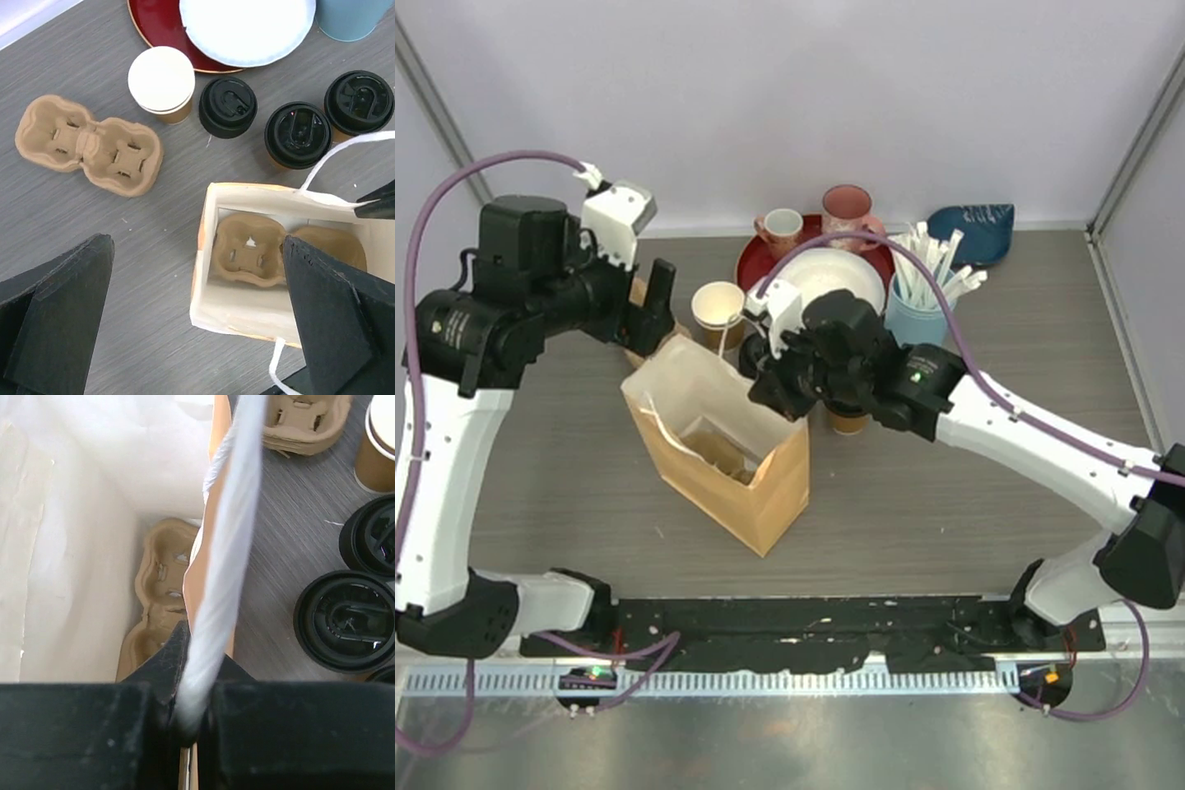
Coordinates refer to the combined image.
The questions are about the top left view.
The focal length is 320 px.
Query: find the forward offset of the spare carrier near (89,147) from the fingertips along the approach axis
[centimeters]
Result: I'd say 27.3 cm.
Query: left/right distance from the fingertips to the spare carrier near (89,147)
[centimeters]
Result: Just about 16.0 cm to the left.
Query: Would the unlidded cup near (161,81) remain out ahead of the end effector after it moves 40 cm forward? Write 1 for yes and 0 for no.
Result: 0
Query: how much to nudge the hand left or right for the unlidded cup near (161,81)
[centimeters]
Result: Looks like 5.1 cm to the left.
